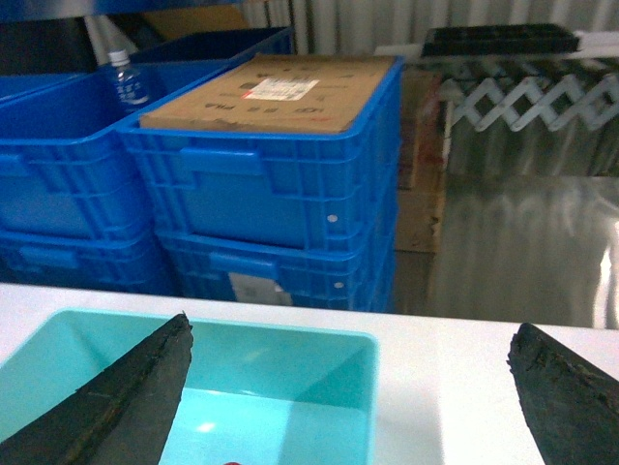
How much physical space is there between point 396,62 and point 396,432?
59.7cm

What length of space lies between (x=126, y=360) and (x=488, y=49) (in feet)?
4.924

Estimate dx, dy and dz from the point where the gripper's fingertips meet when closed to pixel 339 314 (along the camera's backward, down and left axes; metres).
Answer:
(-0.382, 0.068, -0.023)

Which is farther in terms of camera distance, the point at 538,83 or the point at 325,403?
the point at 538,83

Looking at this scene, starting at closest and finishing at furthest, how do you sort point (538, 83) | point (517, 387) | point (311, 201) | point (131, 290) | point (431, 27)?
point (517, 387) → point (311, 201) → point (131, 290) → point (538, 83) → point (431, 27)

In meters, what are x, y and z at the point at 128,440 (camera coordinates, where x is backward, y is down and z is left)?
(-0.072, 0.037, 0.035)

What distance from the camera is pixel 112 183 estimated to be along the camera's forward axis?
0.522 metres

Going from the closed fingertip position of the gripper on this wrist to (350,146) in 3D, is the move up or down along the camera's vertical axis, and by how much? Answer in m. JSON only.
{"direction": "up", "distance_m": 0.128}

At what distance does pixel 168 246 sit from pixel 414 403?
414 mm

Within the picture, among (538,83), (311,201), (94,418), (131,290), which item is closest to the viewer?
(94,418)

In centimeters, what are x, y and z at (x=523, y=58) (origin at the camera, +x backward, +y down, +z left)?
(-126.3, -60.3, -68.9)

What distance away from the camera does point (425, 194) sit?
90.7cm

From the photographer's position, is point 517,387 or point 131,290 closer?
point 517,387

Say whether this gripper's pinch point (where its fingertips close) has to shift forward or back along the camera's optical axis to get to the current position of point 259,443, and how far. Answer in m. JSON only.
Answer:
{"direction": "forward", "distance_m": 0.259}

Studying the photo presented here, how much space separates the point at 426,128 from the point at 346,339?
72.3cm

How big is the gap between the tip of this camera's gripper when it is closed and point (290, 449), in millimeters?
303

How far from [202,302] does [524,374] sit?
0.479m

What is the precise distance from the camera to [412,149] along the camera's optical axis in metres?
0.848

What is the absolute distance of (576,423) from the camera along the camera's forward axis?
0.077 metres

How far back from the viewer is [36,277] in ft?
2.208

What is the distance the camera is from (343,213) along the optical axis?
1.540 feet

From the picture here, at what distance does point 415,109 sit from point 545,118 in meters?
0.667

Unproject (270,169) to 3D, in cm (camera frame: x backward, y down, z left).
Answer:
(-45.6, -8.5, 5.2)

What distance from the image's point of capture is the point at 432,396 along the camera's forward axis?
386mm

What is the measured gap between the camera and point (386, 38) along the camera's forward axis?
1.765 m

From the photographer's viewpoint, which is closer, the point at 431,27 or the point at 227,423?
the point at 227,423

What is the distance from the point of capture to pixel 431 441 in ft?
1.155
